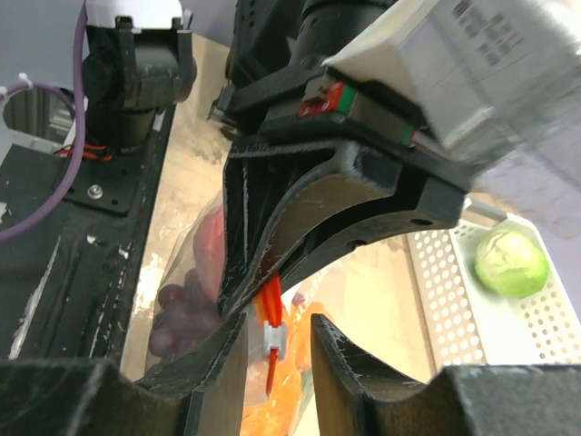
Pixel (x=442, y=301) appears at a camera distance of forty-nine centimetres.
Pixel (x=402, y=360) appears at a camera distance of forty-six centimetres.
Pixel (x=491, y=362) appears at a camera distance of forty-one centimetres.
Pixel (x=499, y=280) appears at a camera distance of fifty-five centimetres.
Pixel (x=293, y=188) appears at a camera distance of thirteen centimetres.
